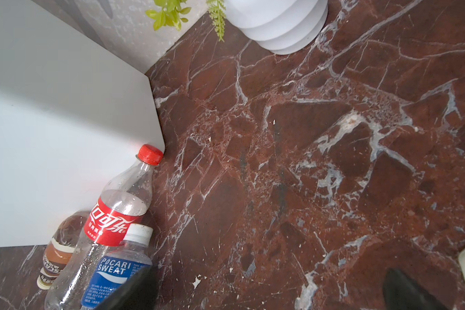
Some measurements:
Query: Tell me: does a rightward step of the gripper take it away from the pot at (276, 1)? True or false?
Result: false
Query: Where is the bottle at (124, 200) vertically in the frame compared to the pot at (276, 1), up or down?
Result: down
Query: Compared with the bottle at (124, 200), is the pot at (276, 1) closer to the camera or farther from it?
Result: closer
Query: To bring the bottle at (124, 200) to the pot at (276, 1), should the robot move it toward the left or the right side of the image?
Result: right
